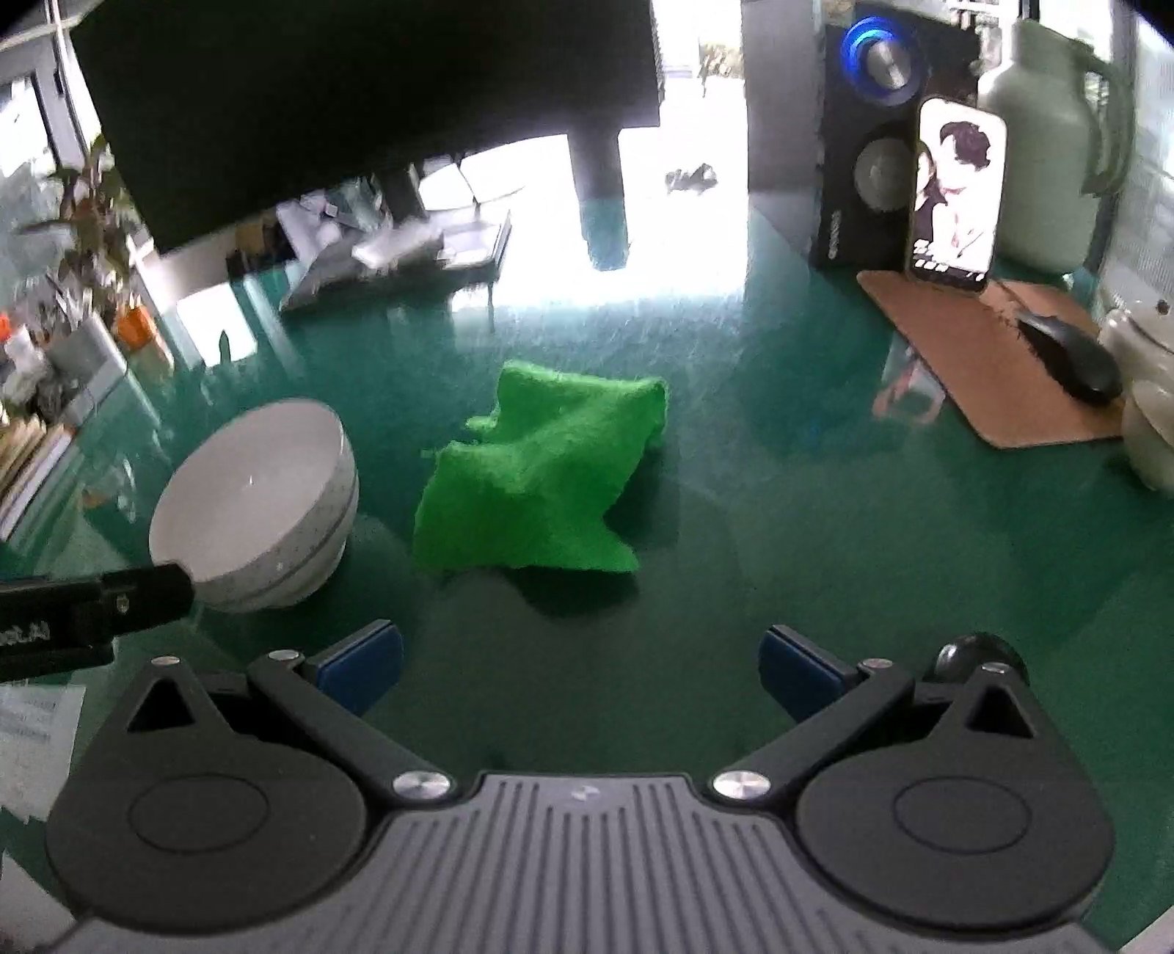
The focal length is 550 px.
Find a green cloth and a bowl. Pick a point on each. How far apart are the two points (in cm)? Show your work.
Green cloth: at (527, 494), depth: about 21.2 cm
Bowl: at (254, 514), depth: about 22.1 cm
Gap in the image plane: about 13.0 cm
Depth gap = 22.1 - 21.2 = 0.9 cm
Distance = sqrt(gap in the image plane^2 + depth gap^2) = sqrt(13.0^2 + 0.9^2) = 13.0 cm
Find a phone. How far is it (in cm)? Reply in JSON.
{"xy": [955, 203], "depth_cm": 29.1}
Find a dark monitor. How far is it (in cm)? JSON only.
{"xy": [230, 107], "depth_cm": 30.6}
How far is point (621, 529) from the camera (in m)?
0.23
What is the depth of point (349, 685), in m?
0.10
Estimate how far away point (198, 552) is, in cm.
20.4
